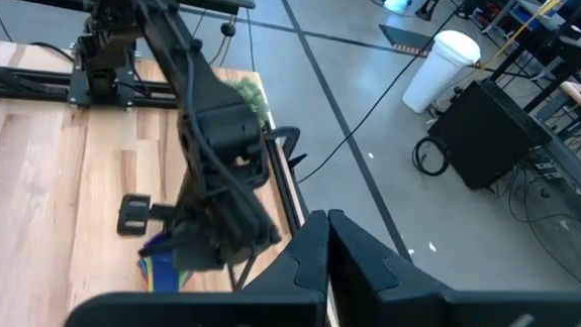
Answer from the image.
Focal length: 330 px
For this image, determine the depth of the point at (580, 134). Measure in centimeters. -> 241 centimeters.
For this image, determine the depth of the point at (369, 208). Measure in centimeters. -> 206 centimeters.
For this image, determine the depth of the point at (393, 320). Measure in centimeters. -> 5 centimeters.
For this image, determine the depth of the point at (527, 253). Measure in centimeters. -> 227 centimeters.
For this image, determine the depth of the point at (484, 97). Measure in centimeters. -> 234 centimeters.
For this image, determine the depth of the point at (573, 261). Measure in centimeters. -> 236 centimeters.
